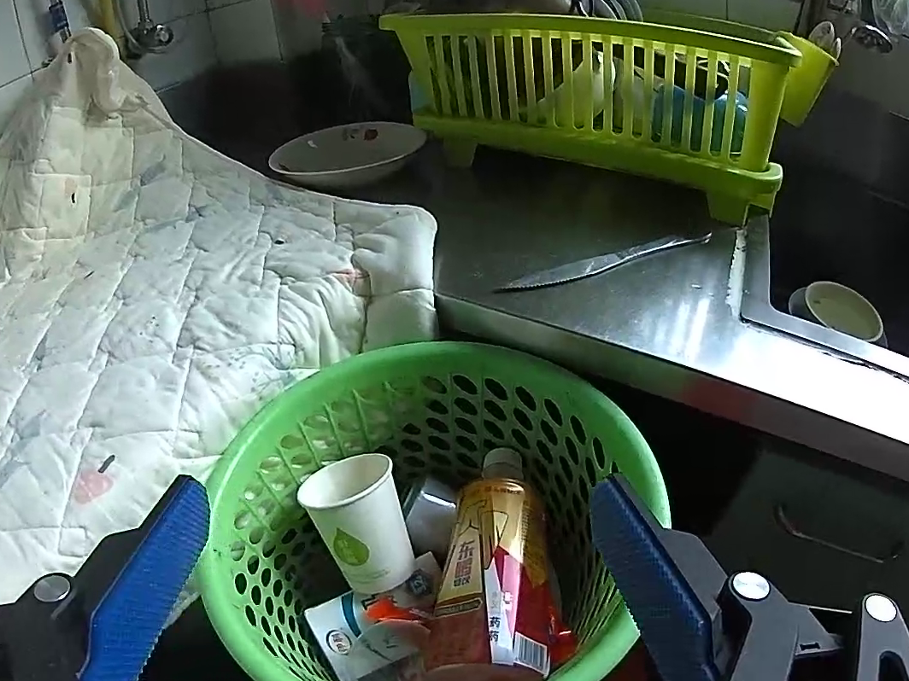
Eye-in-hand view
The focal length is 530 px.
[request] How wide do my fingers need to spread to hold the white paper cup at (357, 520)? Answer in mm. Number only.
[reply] 57
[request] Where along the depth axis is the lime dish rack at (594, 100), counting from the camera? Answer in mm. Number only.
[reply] 430
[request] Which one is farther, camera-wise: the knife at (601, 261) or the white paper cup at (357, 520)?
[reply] knife
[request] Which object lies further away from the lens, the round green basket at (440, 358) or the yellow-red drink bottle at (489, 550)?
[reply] round green basket
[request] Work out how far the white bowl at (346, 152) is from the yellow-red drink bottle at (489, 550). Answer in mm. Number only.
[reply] 504
